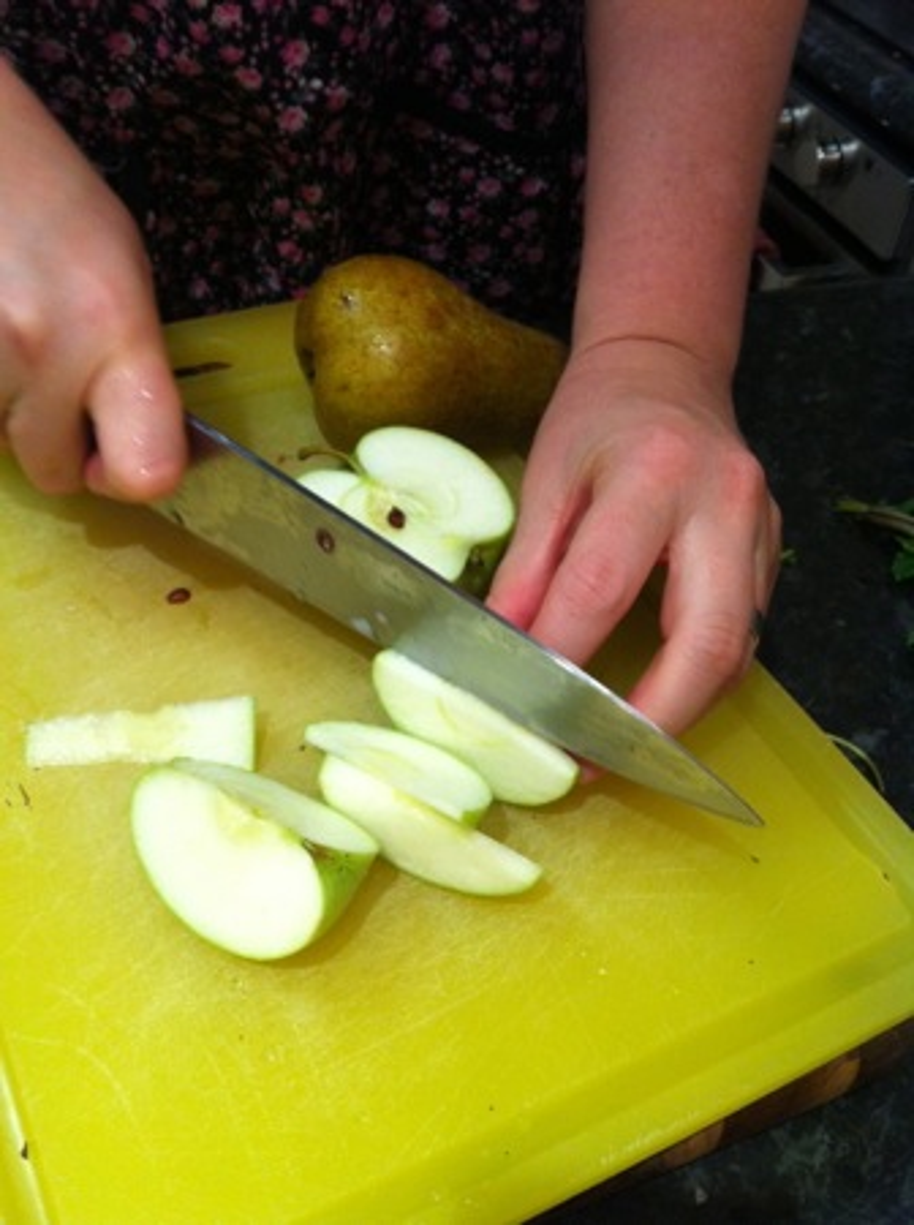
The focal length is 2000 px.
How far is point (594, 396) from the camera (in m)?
0.618
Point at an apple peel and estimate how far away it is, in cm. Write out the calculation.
Location: (148, 736)
Edge pixels: (25, 744), (254, 728)
Size in the image = √((254 − 25)² + (744 − 728)²) = 230 px
Real size ≈ 6.7 cm
Distance = focal length × real size / size in the image = 2000 × 6.7 / 230 = 58.3 cm
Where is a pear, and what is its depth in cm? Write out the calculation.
Location: (420, 357)
Edge pixels: (295, 322), (550, 393)
Size in the image = √((550 − 295)² + (393 − 322)²) = 265 px
Real size ≈ 8.5 cm
Distance = focal length × real size / size in the image = 2000 × 8.5 / 265 = 64.2 cm
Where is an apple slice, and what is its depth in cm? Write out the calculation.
Location: (246, 856)
Edge pixels: (131, 804), (346, 905)
Size in the image = √((346 − 131)² + (905 − 804)²) = 238 px
Real size ≈ 6.5 cm
Distance = focal length × real size / size in the image = 2000 × 6.5 / 238 = 54.6 cm
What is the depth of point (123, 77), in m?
0.659
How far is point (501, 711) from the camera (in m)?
0.587
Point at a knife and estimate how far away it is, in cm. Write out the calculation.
Location: (422, 616)
Edge pixels: (189, 469), (760, 823)
Size in the image = √((760 − 189)² + (823 − 469)²) = 672 px
Real size ≈ 19.5 cm
Distance = focal length × real size / size in the image = 2000 × 19.5 / 672 = 58.0 cm
